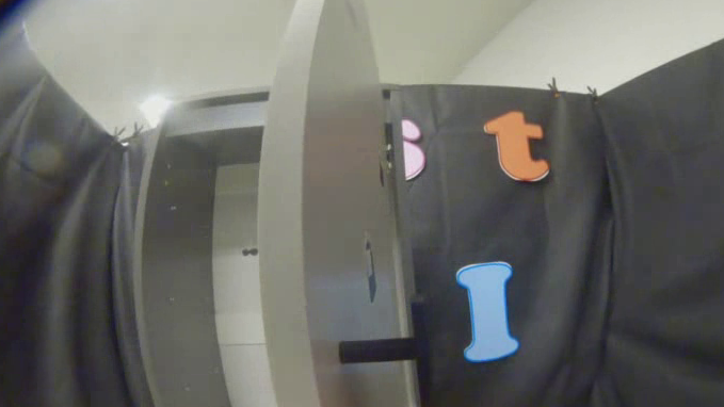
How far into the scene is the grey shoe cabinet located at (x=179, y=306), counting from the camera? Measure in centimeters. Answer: Looks like 47.9cm.
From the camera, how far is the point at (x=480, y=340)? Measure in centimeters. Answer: The depth is 87.2cm.
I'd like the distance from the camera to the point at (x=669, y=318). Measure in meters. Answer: Approximately 0.647m.
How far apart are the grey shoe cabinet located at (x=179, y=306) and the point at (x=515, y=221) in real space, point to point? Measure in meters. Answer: 0.916m or so.
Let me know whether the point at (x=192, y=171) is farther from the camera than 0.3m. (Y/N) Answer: Y
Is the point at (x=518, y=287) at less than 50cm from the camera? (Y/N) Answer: N
